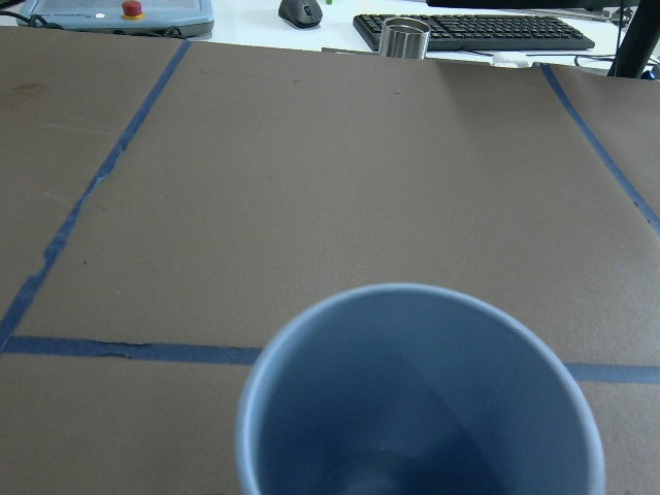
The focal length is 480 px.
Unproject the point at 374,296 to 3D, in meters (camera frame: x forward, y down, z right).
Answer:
(0.152, 0.016, 0.014)

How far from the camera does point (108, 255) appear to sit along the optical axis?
0.281 meters

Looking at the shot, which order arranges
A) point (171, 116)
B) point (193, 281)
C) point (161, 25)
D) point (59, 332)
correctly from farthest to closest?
point (161, 25) → point (171, 116) → point (193, 281) → point (59, 332)

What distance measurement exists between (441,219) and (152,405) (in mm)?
216

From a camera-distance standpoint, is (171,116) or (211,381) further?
(171,116)

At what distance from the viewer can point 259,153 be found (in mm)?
373

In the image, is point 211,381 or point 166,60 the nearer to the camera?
point 211,381

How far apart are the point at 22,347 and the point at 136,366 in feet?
0.189

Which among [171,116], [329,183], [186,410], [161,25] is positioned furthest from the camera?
[161,25]

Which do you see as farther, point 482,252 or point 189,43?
point 189,43

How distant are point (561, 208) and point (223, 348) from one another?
262mm

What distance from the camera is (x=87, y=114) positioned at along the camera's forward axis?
1.292 ft

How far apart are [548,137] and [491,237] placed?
6.58 inches

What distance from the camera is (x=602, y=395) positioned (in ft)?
0.781

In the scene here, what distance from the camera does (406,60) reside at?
0.532 meters

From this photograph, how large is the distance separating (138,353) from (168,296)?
0.038 m

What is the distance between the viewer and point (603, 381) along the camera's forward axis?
24.4cm

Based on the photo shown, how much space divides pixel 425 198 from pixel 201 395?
0.684ft

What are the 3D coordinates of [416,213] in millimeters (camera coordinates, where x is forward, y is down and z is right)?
(333, -22, 59)

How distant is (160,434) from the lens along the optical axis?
0.206m

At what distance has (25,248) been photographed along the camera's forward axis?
0.917 feet

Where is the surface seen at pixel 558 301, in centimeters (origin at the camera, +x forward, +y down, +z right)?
(28.2, 3.3, 13.4)

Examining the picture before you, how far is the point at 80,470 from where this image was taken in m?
0.192
